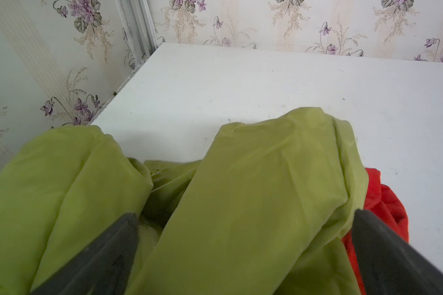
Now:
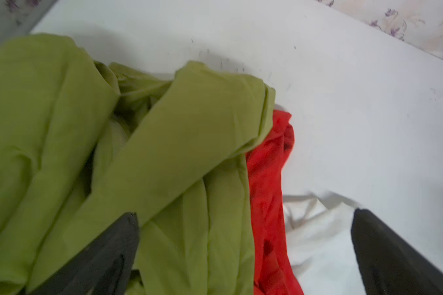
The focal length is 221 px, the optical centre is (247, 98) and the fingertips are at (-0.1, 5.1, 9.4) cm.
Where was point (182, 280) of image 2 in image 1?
out of view
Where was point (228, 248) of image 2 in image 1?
out of view
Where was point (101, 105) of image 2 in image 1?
[127, 193]
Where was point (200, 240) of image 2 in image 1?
out of view
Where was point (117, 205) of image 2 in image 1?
out of view
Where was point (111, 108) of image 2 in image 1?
[139, 200]
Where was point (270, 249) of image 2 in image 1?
out of view
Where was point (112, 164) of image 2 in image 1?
[138, 273]
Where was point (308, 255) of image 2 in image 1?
out of view
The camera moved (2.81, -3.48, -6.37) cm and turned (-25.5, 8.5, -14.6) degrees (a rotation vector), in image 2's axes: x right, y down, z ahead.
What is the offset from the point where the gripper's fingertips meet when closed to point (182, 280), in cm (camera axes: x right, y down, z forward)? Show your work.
Same point in image 1: out of view, so can't triangulate
Estimated depth ≈ 13.0 cm
Right of the camera ≈ -3.8 cm
Down from the camera ≈ 10.1 cm
From the fingertips = (right, down, depth) − fingertips = (-3.8, 10.1, 13.0) − (-0.1, 5.1, 9.4) = (-3.7, 5.0, 3.6) cm
Is that point where the fingertips would close? no
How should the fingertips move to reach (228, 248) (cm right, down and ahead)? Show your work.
Same point in image 1: out of view, so can't triangulate
Estimated depth ≈ 14.3 cm
Right of the camera ≈ -1.2 cm
Down from the camera ≈ 9.1 cm
From the fingertips = (right, down, depth) − fingertips = (-1.2, 9.1, 14.3) − (-0.1, 5.1, 9.4) = (-1.1, 4.0, 4.9) cm
Is that point where the fingertips would close? no
